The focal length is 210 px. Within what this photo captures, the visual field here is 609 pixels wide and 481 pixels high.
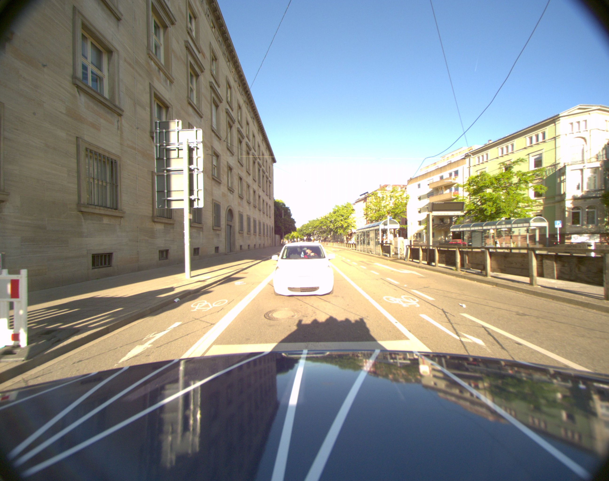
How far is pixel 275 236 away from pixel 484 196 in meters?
42.9

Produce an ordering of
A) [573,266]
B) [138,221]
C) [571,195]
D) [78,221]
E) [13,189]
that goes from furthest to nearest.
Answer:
[571,195], [138,221], [78,221], [13,189], [573,266]

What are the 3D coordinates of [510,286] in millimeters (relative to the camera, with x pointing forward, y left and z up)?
(6328, -6053, -1293)

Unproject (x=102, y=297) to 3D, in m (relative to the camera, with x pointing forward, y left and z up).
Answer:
(5.93, 5.63, -1.51)

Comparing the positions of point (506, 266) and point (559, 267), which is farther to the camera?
point (506, 266)

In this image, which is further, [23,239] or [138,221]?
[138,221]

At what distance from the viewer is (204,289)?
7260 mm

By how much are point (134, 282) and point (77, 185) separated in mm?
3606

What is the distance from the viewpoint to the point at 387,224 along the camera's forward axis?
16433 mm

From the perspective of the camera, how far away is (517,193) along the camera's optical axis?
2849cm

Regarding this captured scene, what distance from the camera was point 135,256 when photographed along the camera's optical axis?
30.5 ft

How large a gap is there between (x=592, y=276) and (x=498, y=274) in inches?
91.4

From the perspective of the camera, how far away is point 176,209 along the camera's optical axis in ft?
28.3

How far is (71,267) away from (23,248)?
130 centimetres

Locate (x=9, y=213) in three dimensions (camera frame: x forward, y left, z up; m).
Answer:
(5.31, 7.37, 0.72)

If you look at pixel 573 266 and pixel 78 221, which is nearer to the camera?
pixel 573 266

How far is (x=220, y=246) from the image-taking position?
18301 millimetres

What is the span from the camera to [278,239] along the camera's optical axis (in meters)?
59.2

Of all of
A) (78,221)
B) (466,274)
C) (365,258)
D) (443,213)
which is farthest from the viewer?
(365,258)

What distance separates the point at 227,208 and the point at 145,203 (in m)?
10.4

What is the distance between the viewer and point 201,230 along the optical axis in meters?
15.2

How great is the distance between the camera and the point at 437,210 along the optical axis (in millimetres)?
10747

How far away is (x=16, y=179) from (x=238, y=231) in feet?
58.4
